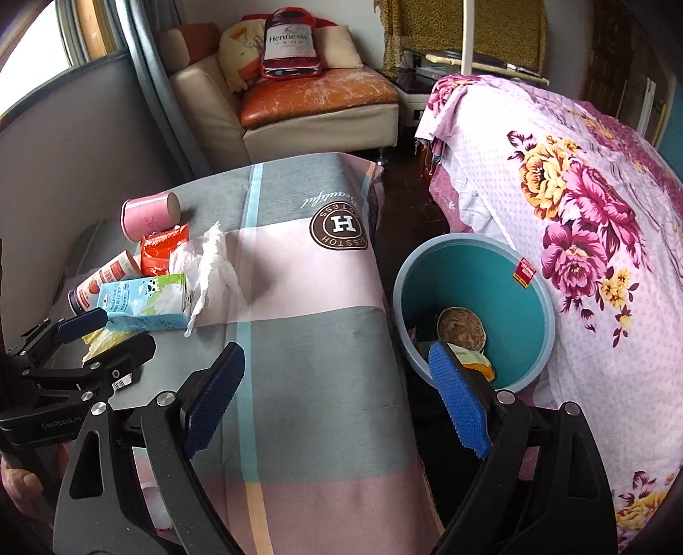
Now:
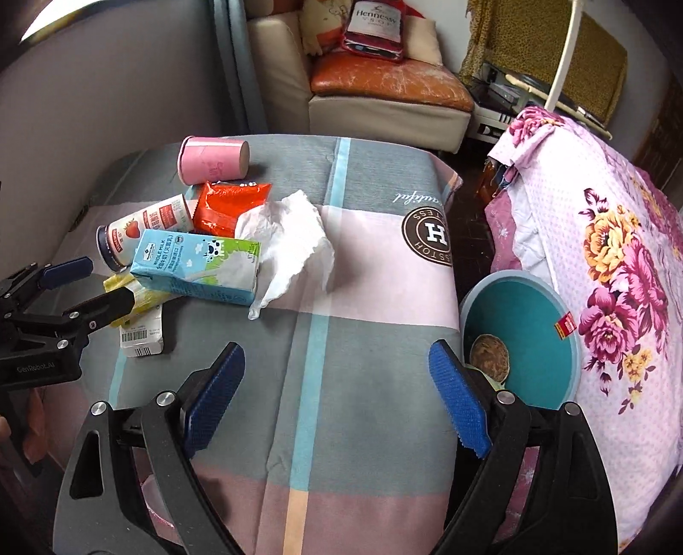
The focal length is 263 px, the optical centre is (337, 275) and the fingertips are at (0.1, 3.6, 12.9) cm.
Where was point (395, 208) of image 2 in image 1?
[303, 212]
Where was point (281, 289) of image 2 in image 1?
[199, 306]
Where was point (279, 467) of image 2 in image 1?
[231, 462]
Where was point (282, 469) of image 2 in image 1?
[234, 464]
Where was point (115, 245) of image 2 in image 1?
[83, 303]
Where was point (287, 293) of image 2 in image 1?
[209, 309]
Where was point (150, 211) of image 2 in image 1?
[104, 270]
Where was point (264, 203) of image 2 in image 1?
[186, 240]
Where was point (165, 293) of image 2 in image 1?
[126, 332]
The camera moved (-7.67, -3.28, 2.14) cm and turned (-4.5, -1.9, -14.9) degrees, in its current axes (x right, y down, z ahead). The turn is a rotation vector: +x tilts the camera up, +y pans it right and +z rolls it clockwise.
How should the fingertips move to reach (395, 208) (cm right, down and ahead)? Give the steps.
Same point in image 1: (303, 212)
Lens distortion: small
Corrected for the turn = (303, 212) rotated by (4.5, 1.9, 14.9) degrees = (331, 184)
Disparity in x = 331 - 395 = -64 px
Pixels from centre = 331 - 337 = -6 px
Depth = (focal length * move right - pixels from centre * move ahead) / disparity = (263 * (-7.67) - (-6) * 2.14) / (-64) = (-2017.21 - (-12.84)) / (-64) = -2004.37 / (-64) = 31.3 cm
Right of the camera ~ 7.2 cm
Down from the camera ~ -8.3 cm
From the fingertips = (right, down, depth) - fingertips = (7.2, -8.3, 31.3) - (0.1, 3.6, 12.9) = (7.1, -11.9, 18.4) cm
If I closed now, would that point be between the fingertips? no
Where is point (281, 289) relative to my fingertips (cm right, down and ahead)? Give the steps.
Same point in image 1: (199, 306)
Lens distortion: too large to triangulate
Depth by eye ~ 20.3 cm
Right of the camera = (x - centre x) * depth / focal length = (281 - 337) * 20.3 / 263 = -4.3 cm
Down from the camera = (y - centre y) * depth / focal length = (289 - 275) * 20.3 / 263 = 1.1 cm
From the fingertips = (right, down, depth) - fingertips = (-4.3, 1.1, 20.3) - (0.1, 3.6, 12.9) = (-4.4, -2.5, 7.4) cm
If I closed now, would that point be between the fingertips? no
